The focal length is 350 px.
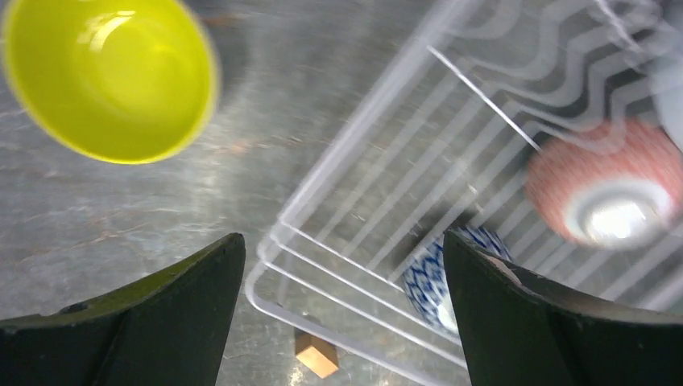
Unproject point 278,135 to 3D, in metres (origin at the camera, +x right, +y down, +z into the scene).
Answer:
(-0.060, -0.051, 0.305)

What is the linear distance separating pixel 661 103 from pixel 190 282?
0.324 meters

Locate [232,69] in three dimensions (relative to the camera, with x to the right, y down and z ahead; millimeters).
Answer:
(-92, -100, 278)

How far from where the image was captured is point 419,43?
0.290m

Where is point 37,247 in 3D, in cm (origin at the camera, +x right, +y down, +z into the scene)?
(-28.5, 4.9, 31.7)

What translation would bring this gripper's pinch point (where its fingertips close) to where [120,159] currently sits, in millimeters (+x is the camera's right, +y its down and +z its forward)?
(-148, -41, 79)

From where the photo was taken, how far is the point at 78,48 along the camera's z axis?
230mm

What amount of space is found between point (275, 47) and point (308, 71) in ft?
0.104

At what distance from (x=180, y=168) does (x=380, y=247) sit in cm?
20.7

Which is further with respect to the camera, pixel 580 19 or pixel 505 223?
pixel 505 223

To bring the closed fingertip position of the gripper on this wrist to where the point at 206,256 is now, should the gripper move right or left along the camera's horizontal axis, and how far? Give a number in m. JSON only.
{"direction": "left", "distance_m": 0.042}

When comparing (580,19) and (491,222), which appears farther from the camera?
(491,222)

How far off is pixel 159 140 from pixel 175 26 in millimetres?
77

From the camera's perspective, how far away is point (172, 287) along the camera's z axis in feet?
0.283

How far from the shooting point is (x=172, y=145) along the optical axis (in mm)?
232

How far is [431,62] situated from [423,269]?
189mm

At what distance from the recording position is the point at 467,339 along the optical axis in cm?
11.7

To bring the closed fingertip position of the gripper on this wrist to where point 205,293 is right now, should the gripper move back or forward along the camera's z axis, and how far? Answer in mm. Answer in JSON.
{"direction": "back", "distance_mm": 44}

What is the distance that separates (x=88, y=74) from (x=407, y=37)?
0.239 metres

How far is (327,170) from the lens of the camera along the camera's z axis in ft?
1.064

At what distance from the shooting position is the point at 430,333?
16.92 inches

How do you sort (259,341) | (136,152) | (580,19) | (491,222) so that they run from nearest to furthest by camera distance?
1. (136,152)
2. (580,19)
3. (491,222)
4. (259,341)

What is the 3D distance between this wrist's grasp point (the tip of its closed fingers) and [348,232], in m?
0.206

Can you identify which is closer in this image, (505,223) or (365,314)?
(505,223)

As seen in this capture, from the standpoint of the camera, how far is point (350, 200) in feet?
1.117

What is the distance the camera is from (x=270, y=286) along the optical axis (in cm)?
36.9

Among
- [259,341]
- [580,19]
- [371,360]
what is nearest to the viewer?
[580,19]
